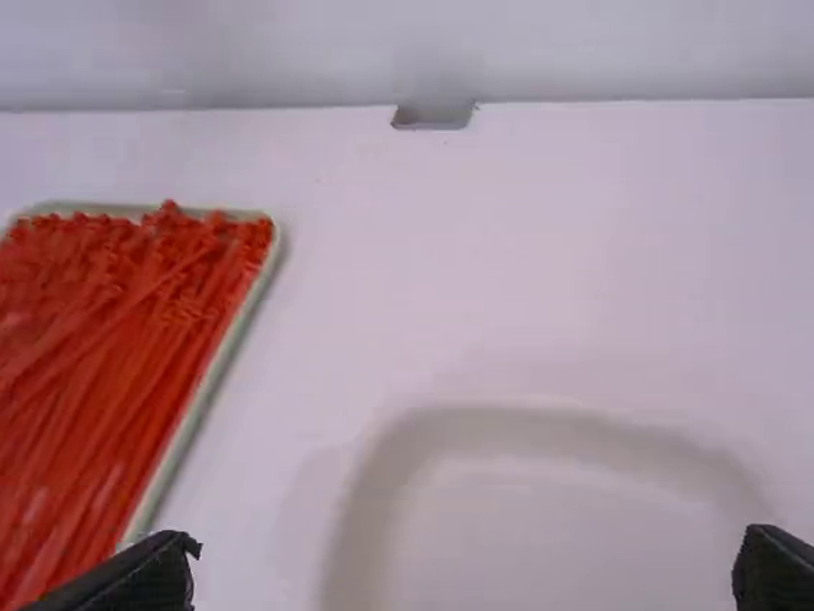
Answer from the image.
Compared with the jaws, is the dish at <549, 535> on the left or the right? right
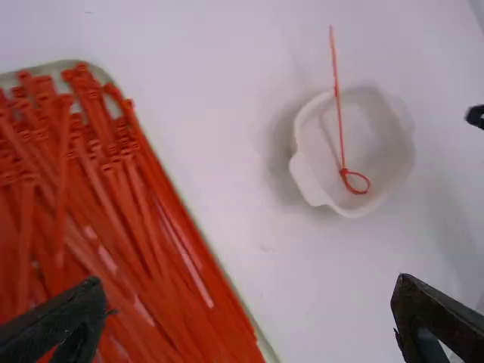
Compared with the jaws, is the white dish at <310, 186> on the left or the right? right
